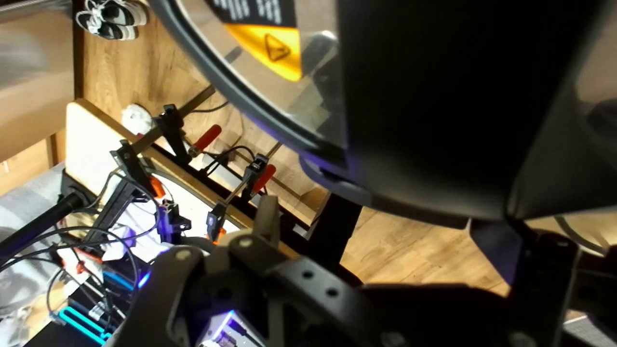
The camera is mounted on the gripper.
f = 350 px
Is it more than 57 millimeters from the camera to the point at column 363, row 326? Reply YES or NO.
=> YES
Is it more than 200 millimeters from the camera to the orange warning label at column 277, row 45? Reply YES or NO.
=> NO
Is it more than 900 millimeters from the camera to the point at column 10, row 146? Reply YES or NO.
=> YES
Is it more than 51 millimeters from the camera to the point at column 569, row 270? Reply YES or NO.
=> YES
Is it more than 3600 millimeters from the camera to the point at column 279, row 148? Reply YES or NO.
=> NO
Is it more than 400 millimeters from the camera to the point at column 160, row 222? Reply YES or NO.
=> YES
